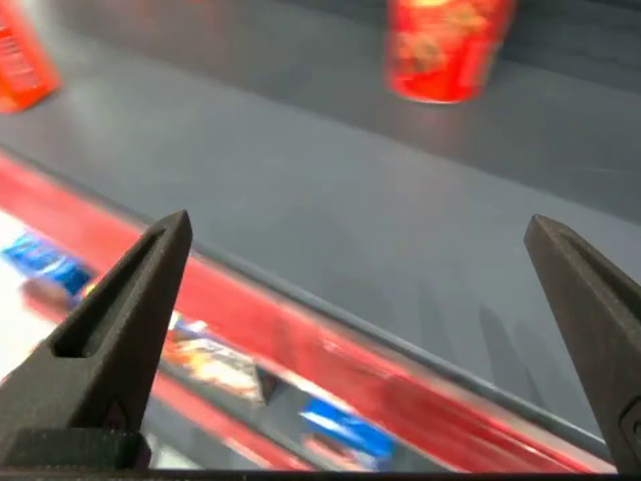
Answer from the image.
Query: Give an estimate of the distance between pixel x=505, y=175 and pixel x=560, y=175. [m]
Result: 0.039
Query: Give an estimate of the distance between pixel x=16, y=60 and pixel x=476, y=294. [m]
Result: 0.343
Query: Give an estimate of the distance between pixel x=322, y=82 and pixel x=151, y=159. [m]
Result: 0.150
Query: Please tell me the depth of pixel x=560, y=175 as seen from the camera. [m]
Result: 0.300
Query: Compute the depth of pixel x=151, y=159 in camera coordinates. [m]
Result: 0.294
Query: What distance separates pixel x=505, y=175 from the camera in m?
Result: 0.299
